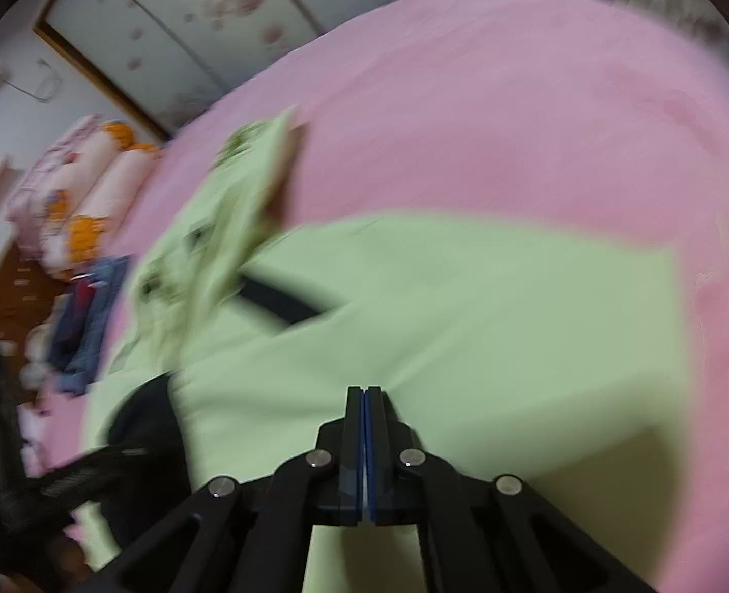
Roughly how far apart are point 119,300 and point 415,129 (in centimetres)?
54.7

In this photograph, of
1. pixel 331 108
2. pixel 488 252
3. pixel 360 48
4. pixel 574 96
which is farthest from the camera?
pixel 360 48

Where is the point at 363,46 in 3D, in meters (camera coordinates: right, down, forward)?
(-0.001, -0.498, 0.474)

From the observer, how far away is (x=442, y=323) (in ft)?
0.391

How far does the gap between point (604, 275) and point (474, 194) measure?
9.2 centimetres

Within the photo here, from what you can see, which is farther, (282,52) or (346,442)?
(282,52)

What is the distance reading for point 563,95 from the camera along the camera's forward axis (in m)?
0.169

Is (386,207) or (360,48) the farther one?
(360,48)

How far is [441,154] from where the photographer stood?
0.198 meters

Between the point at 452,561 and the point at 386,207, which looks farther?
the point at 386,207

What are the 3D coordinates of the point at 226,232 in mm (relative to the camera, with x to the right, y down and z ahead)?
(-113, -54, 235)

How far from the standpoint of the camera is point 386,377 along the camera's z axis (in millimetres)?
119

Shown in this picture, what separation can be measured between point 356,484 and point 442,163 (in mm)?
193

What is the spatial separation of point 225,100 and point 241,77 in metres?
0.826

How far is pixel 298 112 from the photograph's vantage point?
40.5cm

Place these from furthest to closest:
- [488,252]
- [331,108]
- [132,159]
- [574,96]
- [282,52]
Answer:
[282,52] > [132,159] > [331,108] > [574,96] > [488,252]

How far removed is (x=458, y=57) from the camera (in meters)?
0.273

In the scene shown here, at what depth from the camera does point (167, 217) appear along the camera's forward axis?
0.512 metres

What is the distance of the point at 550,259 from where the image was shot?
0.111 m

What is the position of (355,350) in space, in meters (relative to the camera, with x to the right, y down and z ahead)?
(-0.004, 0.023, 0.130)

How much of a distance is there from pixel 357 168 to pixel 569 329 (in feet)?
0.653

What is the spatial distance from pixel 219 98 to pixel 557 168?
223.7cm

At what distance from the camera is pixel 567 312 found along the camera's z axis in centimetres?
9.8
